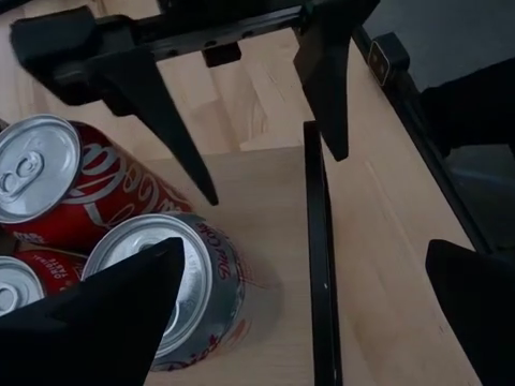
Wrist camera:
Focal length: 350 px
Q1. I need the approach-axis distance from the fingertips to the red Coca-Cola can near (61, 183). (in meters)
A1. 0.05 meters

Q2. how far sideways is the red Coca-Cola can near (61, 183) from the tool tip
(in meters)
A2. left: 0.10 meters

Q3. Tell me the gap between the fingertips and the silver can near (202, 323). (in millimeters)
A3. 46 millimeters

